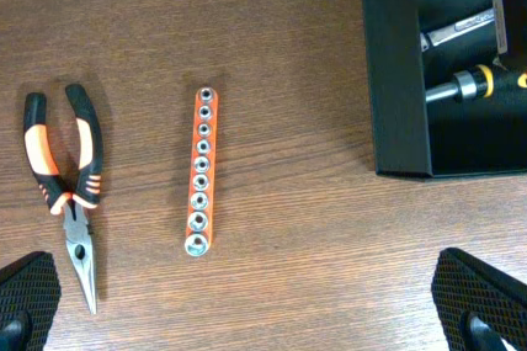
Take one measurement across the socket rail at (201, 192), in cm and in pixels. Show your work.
Physical size ~ 12.1 cm
Edges: (197, 257), (209, 86)
Apparent size = sqrt((209 - 197)**2 + (257 - 86)**2) = 171 px
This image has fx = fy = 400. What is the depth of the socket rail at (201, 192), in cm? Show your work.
Distance from the camera = focal length * physical size / apparent size = 400 * 12.1 / 171 = 28.3 cm
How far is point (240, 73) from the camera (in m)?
0.309
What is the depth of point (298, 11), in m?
0.313
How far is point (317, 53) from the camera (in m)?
0.311
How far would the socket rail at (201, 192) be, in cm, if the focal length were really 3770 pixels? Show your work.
Distance from the camera = focal length * physical size / apparent size = 3770 * 12.1 / 171 = 266.8 cm
